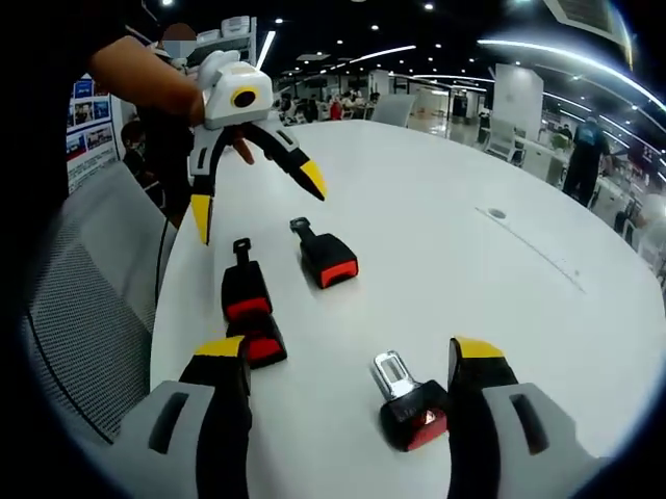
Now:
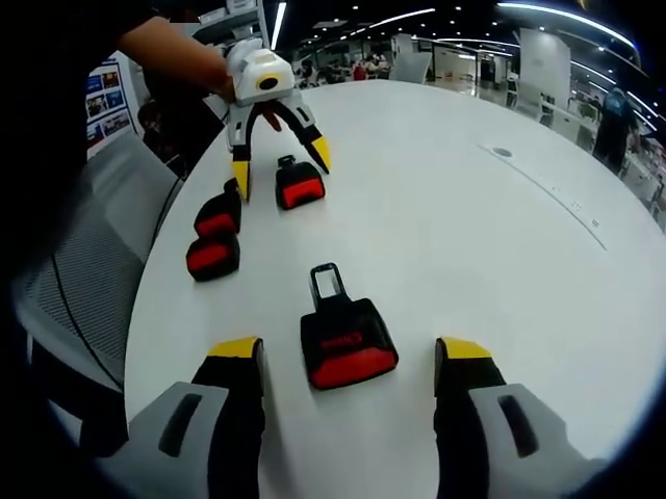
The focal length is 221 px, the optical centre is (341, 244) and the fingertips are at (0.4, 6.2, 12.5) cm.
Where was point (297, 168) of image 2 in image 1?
[322, 242]
